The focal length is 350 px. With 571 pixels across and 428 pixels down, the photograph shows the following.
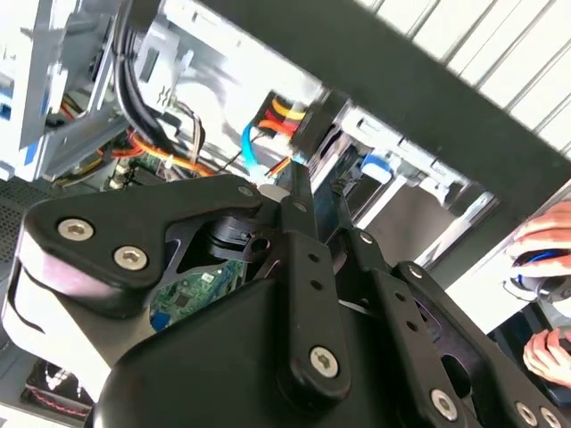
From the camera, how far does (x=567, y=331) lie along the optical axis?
2.183ft

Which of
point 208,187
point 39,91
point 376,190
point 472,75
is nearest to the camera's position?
point 208,187

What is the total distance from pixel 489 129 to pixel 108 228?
6.81 inches

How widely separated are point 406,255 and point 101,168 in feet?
1.04

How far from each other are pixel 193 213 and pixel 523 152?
0.554 ft

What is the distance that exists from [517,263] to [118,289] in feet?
1.46

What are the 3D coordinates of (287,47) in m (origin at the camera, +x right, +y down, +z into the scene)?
(0.001, -0.073, 0.157)

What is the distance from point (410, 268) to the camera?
11.8cm

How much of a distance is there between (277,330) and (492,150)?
0.16 meters

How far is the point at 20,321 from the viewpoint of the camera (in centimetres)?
7.8

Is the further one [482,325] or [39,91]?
[482,325]

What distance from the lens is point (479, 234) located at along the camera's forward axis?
7.88 inches

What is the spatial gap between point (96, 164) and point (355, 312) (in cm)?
34.3

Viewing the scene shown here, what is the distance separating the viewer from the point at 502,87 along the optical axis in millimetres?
329

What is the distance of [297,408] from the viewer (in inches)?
2.38

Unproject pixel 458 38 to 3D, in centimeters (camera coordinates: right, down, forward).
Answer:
(15.4, -15.4, 31.0)

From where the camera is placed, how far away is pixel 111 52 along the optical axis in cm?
21.4

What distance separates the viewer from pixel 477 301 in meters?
0.46

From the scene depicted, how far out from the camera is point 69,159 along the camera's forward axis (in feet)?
0.79

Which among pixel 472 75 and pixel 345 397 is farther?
pixel 472 75

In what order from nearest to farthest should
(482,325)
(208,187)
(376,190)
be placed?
(208,187) < (376,190) < (482,325)

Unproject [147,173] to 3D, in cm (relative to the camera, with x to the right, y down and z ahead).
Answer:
(-14.0, -4.0, 36.2)
